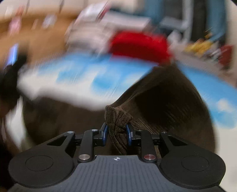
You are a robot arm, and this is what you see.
1. dist point <180, 40> to the pants at <118, 116>? Use cm.
229.4cm
2. Guess how far the pants at <118, 116> is from the lens. Use cm.
13.5cm
3. Distance of point <110, 55> from the lens? Use cm.
100.5cm
4. I'd like the distance from the camera to point <87, 57>. Use cm.
103.9cm
5. is point <111, 31> more distant from the lens than point <200, 42>
Reply YES or NO.
NO
